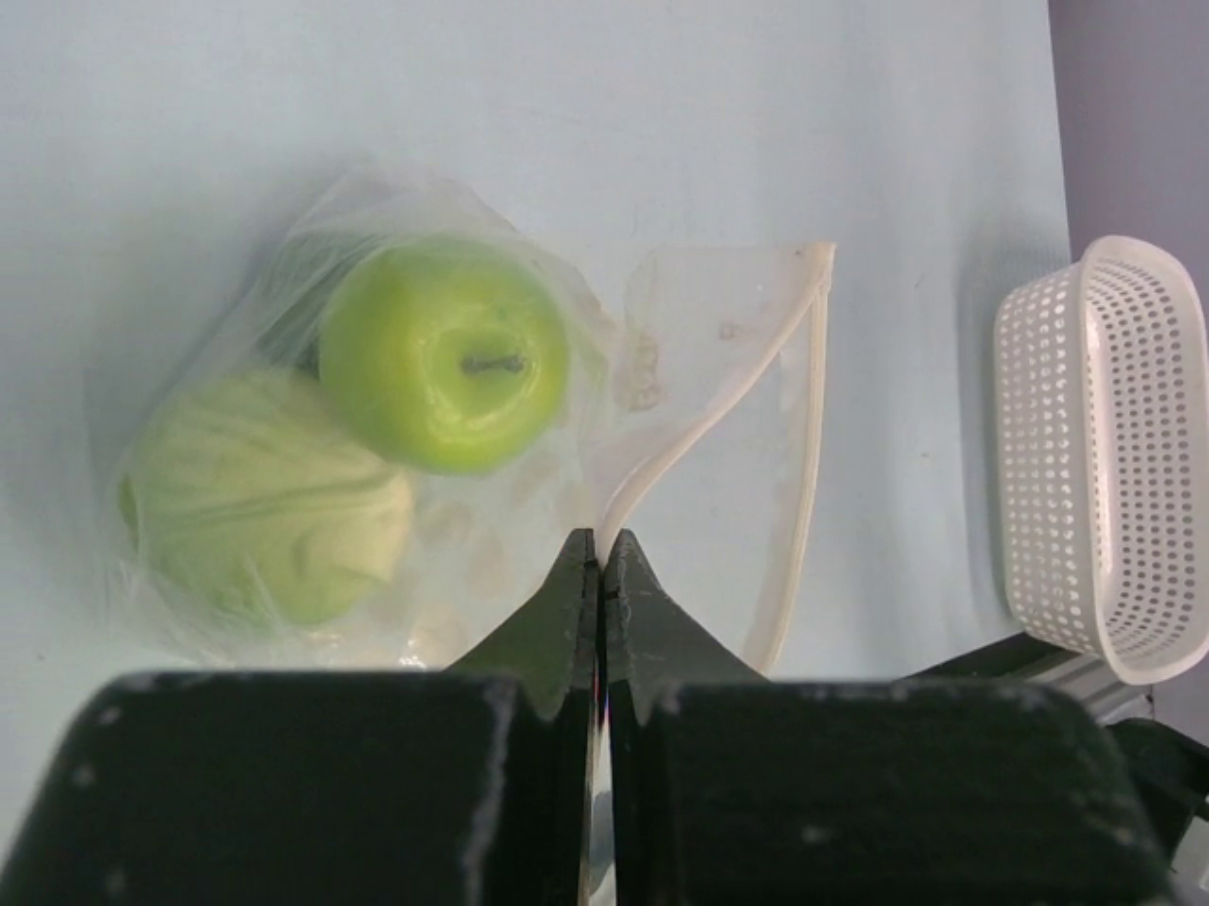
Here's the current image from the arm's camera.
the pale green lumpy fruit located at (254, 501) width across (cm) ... 10.1
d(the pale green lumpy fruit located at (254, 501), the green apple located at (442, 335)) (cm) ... 9.0
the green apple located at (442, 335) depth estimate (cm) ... 25.5
